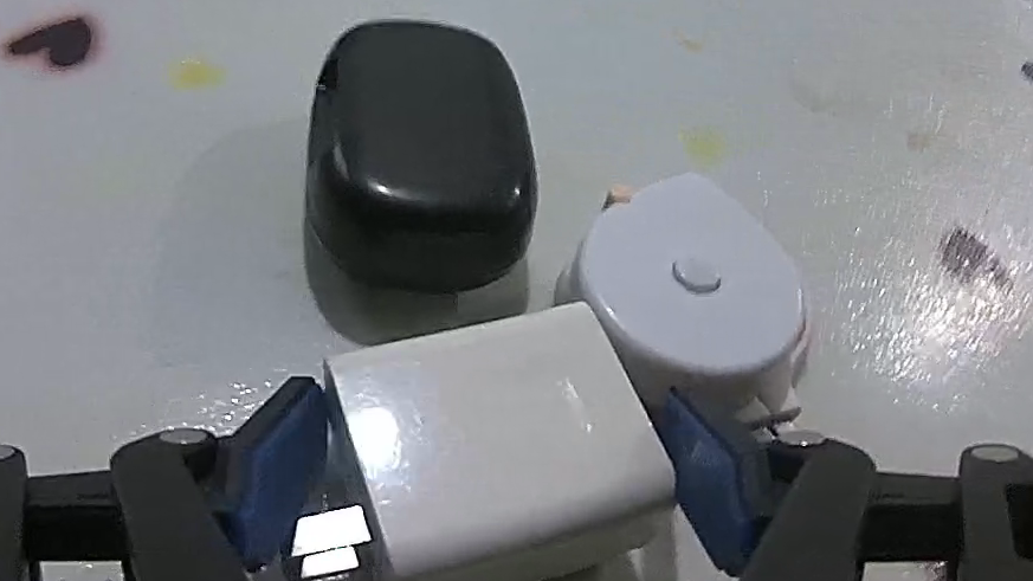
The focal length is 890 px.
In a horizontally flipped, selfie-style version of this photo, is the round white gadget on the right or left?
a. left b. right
a

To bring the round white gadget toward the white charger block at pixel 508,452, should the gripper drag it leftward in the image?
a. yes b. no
a

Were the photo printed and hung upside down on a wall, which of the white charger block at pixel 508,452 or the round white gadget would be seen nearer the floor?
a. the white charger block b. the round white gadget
b

